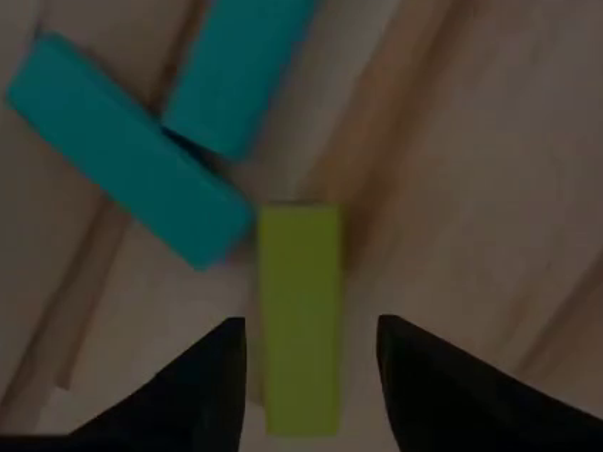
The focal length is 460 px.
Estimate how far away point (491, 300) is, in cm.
14.6
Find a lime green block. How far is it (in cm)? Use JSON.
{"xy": [298, 317], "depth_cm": 13.6}
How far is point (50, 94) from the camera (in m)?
0.123
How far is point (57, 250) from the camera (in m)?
0.149
